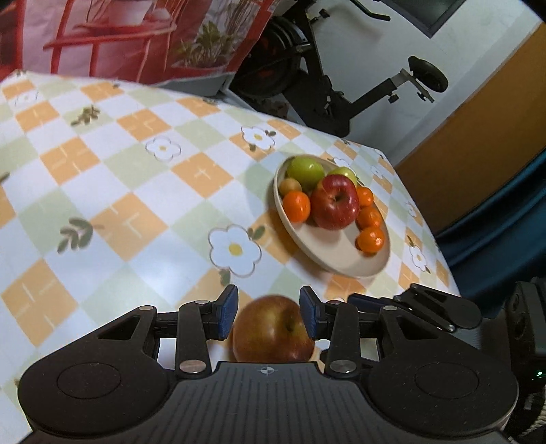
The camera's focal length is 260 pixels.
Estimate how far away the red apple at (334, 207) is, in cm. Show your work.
Real size ≈ 6.4 cm
Endpoints: (334, 174), (335, 229)
Apparent size = √((335 − 334)² + (229 − 174)²) = 55 px
Distance = focal length × real size ÷ apparent size = 260 × 6.4 ÷ 55 = 30.3 cm
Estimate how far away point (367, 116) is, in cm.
128.7
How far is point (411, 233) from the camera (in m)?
0.459
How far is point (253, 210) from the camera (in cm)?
28.9
